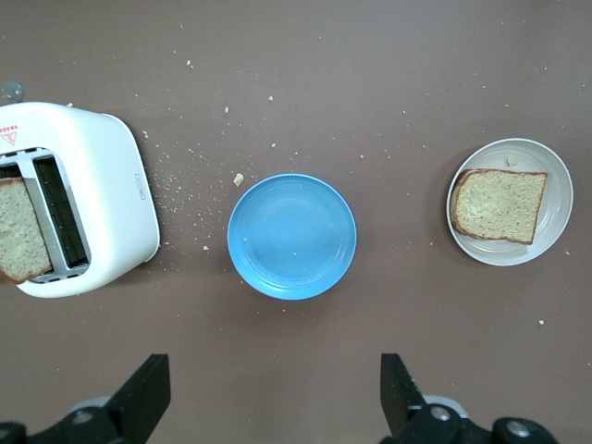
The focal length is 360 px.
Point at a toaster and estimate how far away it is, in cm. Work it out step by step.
Position in the image: (77, 159)
Edges: (63, 105), (94, 289)
Apparent size = sqrt((94 - 63)^2 + (289 - 105)^2) = 187 px
True size: about 21.1 cm
Depth = focal length * true size / apparent size = 360 * 21.1 / 187 = 40.6 cm
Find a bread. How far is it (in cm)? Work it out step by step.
Position in the image: (496, 203)
Edges: (451, 197), (538, 208)
Apparent size = sqrt((538 - 451)^2 + (208 - 197)^2) = 88 px
True size: about 13.6 cm
Depth = focal length * true size / apparent size = 360 * 13.6 / 88 = 55.6 cm
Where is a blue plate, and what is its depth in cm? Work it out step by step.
Position in the image: (290, 226)
Edges: (228, 236), (355, 236)
Apparent size = 355 - 228 = 127 px
True size: about 19.6 cm
Depth = focal length * true size / apparent size = 360 * 19.6 / 127 = 55.6 cm
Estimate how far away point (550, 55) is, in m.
0.53
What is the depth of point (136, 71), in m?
0.53
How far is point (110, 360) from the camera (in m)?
0.60
